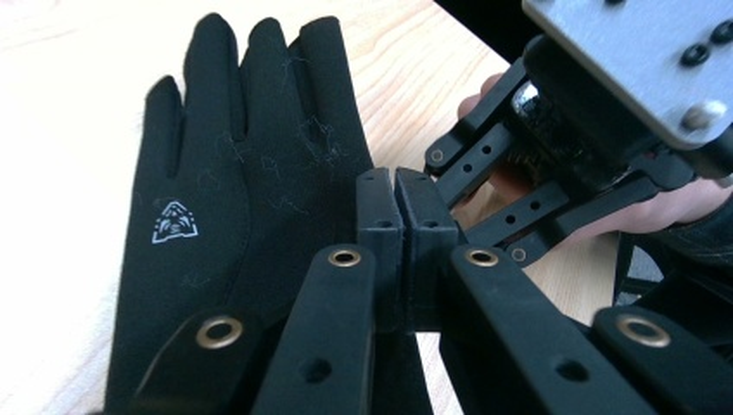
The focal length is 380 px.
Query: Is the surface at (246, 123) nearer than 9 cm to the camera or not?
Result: No
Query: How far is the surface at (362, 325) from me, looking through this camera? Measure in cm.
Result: 5.8 cm
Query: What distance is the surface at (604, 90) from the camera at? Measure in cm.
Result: 10.8 cm
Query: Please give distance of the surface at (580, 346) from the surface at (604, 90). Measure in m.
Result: 0.086 m
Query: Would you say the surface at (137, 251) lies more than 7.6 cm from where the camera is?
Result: Yes
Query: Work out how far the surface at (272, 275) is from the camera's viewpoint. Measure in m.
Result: 0.162 m
